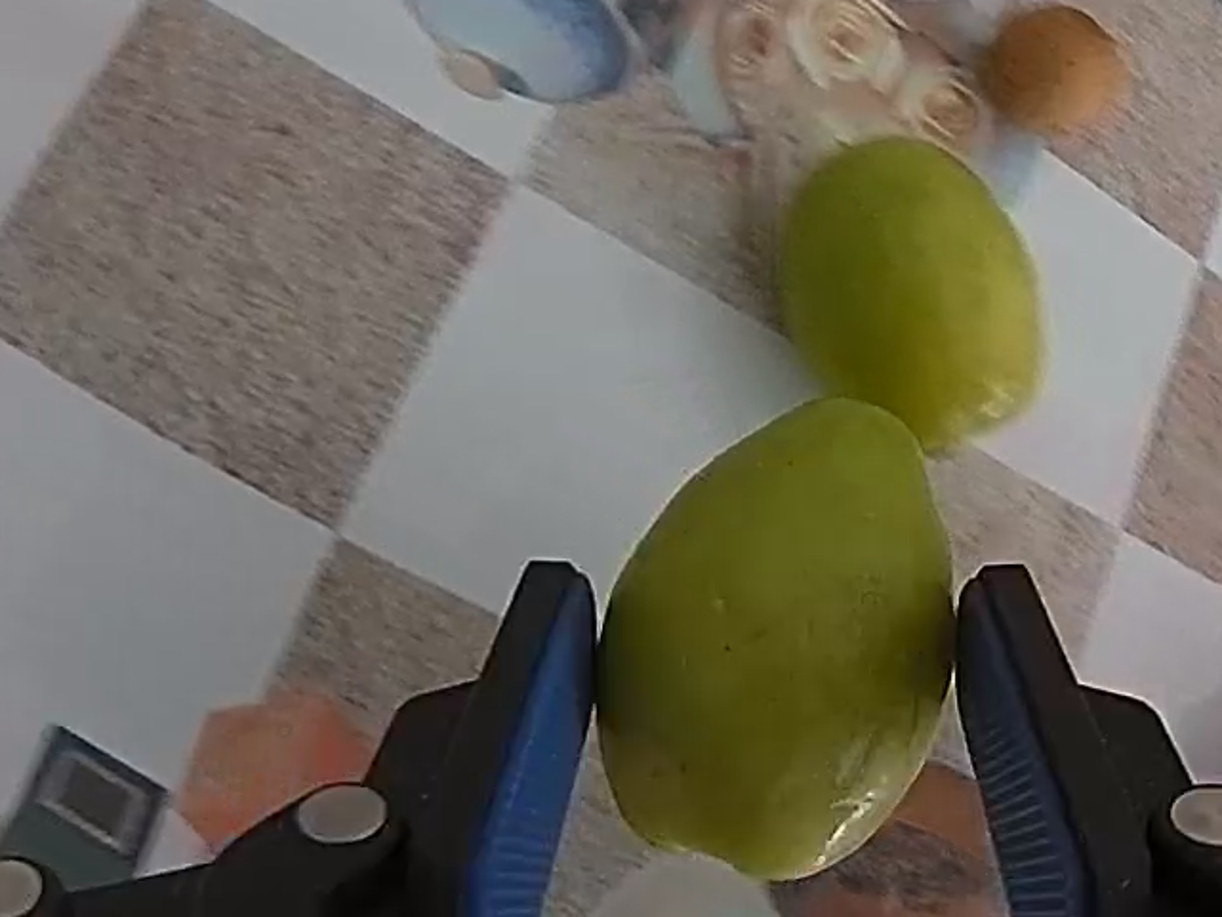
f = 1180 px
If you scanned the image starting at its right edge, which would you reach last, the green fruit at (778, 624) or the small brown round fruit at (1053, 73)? the green fruit
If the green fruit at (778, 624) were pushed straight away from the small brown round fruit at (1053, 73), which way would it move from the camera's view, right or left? left
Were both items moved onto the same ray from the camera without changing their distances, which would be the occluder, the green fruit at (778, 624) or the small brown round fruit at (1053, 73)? the green fruit
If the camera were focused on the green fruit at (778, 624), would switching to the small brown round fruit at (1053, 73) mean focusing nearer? no
